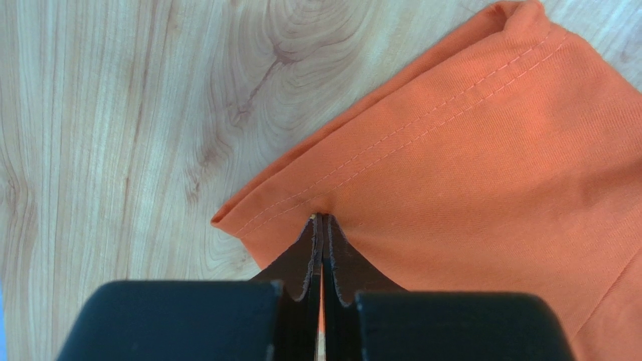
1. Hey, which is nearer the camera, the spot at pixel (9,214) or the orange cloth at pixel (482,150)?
The orange cloth at pixel (482,150).
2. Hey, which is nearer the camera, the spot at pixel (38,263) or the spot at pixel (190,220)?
The spot at pixel (190,220).
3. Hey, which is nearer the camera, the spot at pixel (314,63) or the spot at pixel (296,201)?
The spot at pixel (314,63).
